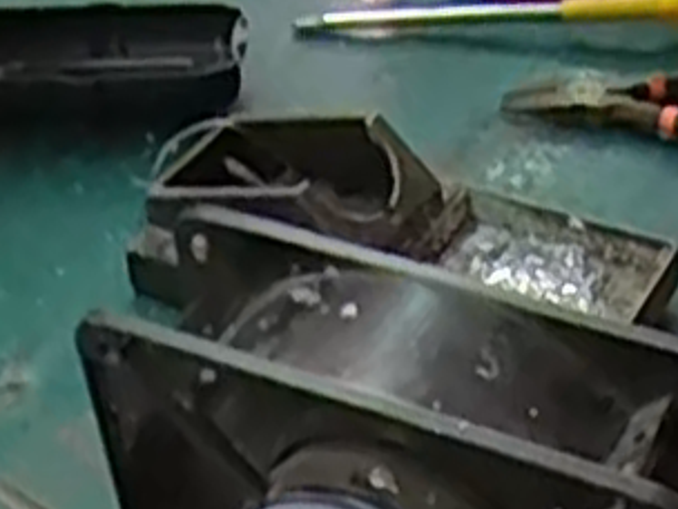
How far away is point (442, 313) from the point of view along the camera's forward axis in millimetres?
252

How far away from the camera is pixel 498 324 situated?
250 mm

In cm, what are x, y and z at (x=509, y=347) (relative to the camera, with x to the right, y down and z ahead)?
(3.1, 1.7, 24.8)

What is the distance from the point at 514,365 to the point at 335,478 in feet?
0.14

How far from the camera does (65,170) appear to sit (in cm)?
50.8

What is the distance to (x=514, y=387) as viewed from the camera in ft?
0.80

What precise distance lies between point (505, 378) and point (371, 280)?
0.114 feet

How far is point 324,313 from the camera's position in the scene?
259mm

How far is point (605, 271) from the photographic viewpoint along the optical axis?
1.416ft

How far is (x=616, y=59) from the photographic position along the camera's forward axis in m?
0.53

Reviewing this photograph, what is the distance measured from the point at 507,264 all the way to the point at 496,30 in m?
0.15

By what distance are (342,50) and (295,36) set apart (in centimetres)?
2.4

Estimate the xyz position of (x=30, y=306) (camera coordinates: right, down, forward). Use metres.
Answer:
(-0.099, 0.017, 0.445)

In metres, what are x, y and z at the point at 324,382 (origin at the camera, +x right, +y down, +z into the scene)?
(-0.003, 0.022, 0.237)

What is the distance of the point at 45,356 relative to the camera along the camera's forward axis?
426 millimetres

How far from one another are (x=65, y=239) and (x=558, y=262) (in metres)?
0.17

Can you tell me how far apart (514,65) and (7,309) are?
0.22m

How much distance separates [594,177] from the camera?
0.48 meters
